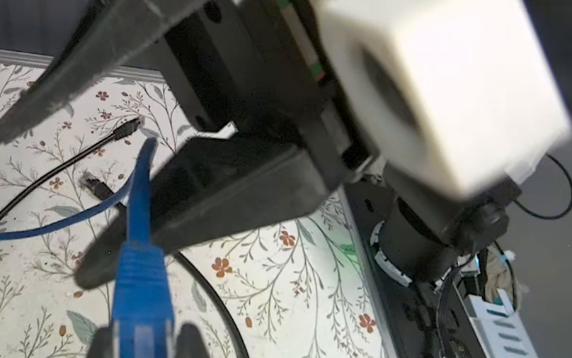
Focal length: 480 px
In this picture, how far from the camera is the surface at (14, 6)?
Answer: It's roughly 0.578 metres from the lens.
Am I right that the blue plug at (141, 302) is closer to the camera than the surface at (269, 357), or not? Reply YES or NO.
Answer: YES
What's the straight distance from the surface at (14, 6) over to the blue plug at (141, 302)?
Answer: Around 0.641 metres, point to point.
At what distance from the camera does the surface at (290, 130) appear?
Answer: About 0.150 metres from the camera.
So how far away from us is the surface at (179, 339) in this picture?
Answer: It's 0.095 metres away.
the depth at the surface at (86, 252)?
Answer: I'd say 0.147 metres.
